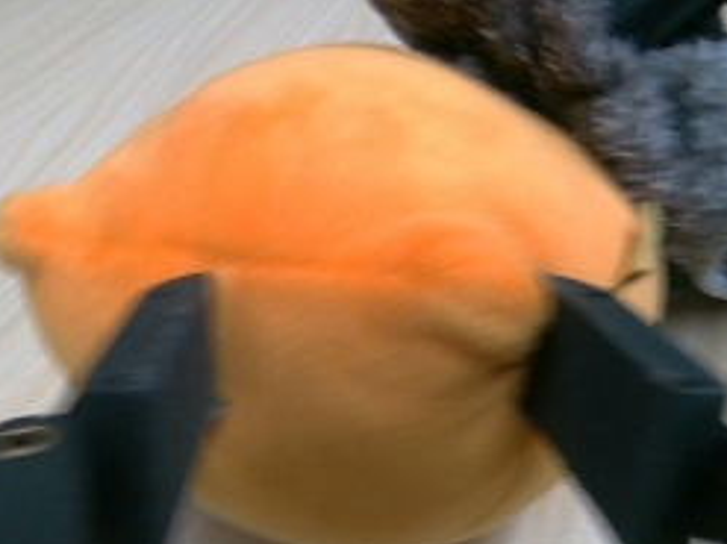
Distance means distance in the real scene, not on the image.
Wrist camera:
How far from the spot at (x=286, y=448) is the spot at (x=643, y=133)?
10.7 cm

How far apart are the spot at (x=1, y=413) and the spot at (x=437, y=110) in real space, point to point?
16.8 cm

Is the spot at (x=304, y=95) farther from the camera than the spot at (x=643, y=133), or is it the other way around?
the spot at (x=643, y=133)

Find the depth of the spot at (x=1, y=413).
18.9 cm

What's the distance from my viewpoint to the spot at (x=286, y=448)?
9.5 cm

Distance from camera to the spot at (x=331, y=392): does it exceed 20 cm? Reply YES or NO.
NO

